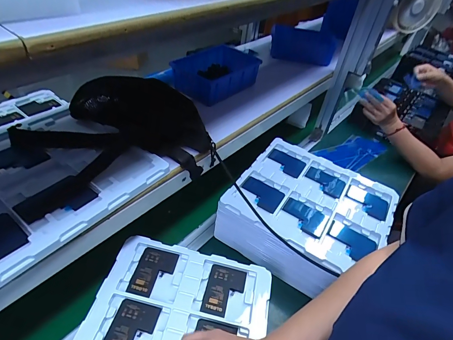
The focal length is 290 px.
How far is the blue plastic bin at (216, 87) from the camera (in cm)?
73.4
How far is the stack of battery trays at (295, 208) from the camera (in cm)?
66.8
